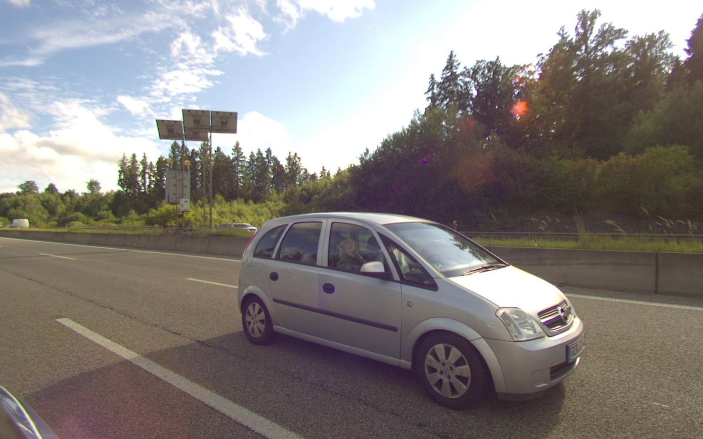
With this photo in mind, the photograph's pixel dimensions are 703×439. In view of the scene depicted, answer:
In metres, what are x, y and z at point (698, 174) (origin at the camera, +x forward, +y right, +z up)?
(31.53, 26.84, 3.34)

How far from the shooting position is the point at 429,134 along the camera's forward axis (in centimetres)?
3432

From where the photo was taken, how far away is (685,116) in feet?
134

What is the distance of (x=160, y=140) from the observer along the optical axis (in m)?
24.2

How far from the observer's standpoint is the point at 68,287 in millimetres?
9831

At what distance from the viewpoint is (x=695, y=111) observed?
42.1 meters

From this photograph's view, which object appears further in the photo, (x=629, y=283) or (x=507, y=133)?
(x=507, y=133)

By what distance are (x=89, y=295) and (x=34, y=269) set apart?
772 centimetres

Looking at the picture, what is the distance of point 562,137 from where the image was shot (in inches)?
2398

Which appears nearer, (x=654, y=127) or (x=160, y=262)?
(x=160, y=262)

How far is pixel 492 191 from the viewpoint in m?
35.1

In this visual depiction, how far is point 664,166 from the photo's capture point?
90.4ft

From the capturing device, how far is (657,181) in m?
29.0

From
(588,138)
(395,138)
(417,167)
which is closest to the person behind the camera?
(417,167)

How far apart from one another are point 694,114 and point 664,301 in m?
47.9

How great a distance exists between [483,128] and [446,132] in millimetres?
3308

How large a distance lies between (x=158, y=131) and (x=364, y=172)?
68.8 feet

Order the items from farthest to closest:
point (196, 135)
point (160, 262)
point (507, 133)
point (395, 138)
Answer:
point (507, 133) > point (395, 138) > point (196, 135) > point (160, 262)

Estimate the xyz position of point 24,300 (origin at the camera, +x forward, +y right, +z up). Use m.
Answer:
(8.10, -6.41, -1.55)

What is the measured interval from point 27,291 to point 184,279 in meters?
3.26

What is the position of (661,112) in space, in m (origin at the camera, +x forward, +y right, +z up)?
(42.30, 32.17, 10.86)

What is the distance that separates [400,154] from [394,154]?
990mm

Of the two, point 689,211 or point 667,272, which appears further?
point 689,211
